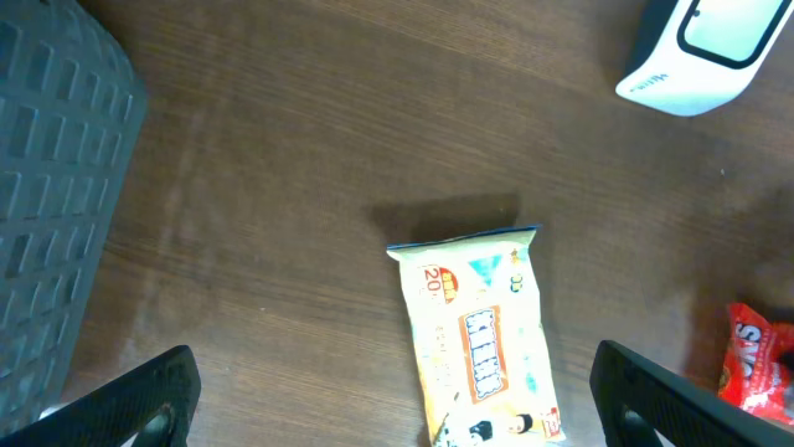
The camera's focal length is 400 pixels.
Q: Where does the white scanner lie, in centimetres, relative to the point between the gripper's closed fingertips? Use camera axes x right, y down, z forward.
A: (25.7, -18.8, 23.4)
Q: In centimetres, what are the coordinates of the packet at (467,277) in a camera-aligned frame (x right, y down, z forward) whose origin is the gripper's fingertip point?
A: (6.0, 1.2, 25.2)
